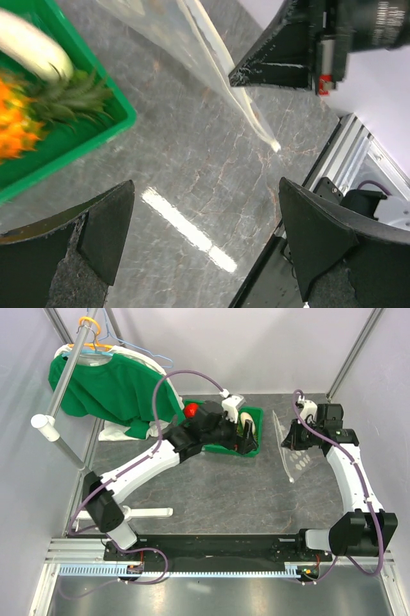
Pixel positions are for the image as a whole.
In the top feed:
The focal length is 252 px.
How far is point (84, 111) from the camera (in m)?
0.331
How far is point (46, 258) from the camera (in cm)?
7.0
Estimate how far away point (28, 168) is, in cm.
33.4
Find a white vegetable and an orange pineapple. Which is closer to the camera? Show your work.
White vegetable: pixel (35, 45), depth ~ 31.8 cm
Orange pineapple: pixel (26, 115), depth ~ 27.4 cm
Depths: 27.4 < 31.8
Closer to the camera: orange pineapple
